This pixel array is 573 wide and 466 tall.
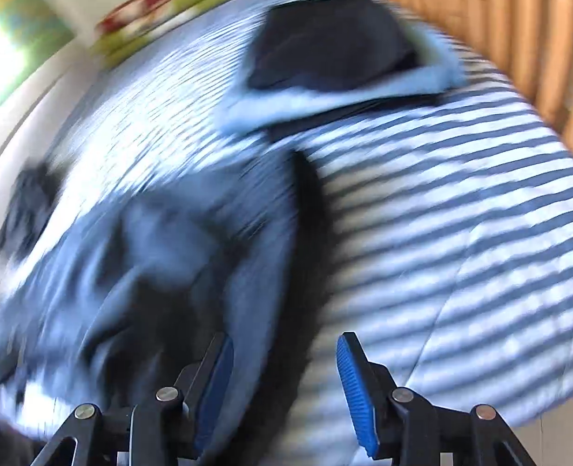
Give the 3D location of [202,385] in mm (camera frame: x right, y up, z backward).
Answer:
(-25, -45, -75)

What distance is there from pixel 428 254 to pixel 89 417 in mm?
214

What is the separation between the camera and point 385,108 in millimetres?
276

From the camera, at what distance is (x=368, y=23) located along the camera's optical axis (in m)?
0.270

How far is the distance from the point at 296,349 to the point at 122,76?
47.95 inches

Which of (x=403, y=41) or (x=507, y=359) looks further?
(x=403, y=41)

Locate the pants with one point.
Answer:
[171,245]

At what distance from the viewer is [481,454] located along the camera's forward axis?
42 mm

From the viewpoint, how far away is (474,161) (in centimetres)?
21.5

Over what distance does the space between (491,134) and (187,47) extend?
0.798 meters

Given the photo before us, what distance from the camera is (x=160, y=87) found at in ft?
1.836

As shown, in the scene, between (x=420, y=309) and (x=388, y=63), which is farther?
(x=388, y=63)

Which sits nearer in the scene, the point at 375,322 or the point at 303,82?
the point at 375,322

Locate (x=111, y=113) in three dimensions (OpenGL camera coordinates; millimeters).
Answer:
(-472, 341, -639)

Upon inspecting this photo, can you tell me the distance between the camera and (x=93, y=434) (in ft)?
0.156

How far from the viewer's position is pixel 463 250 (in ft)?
0.603

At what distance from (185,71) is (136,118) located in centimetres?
15.4

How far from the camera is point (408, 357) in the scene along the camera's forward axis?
0.537 feet
